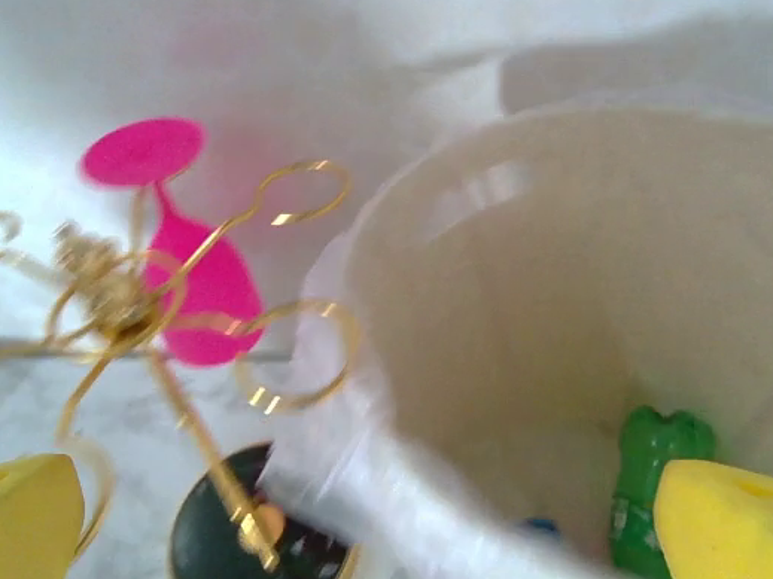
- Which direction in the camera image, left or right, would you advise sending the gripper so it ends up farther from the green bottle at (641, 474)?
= left
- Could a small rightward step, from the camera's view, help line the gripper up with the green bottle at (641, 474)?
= yes
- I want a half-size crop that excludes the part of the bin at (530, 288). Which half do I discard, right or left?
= right
